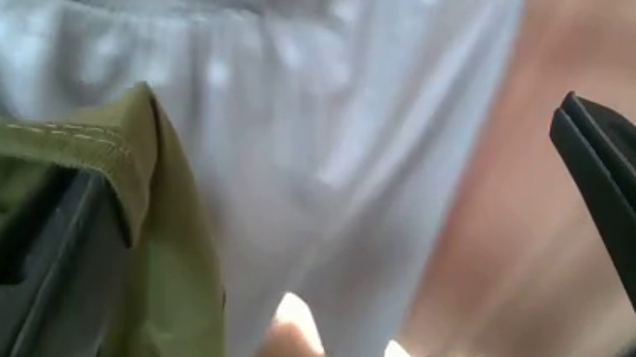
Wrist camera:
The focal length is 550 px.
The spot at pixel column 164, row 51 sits 34.1 centimeters from the camera.
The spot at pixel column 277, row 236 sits 53.5 centimeters from the camera.
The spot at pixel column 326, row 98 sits 44.3 centimeters from the camera.
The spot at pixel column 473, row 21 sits 44.3 centimeters from the camera.
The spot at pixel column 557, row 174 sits 69.6 centimeters from the camera.
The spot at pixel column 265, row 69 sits 39.2 centimeters from the camera.
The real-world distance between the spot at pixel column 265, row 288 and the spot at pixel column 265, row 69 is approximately 27.2 centimeters.
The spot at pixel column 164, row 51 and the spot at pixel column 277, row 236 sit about 24.4 centimeters from each other.
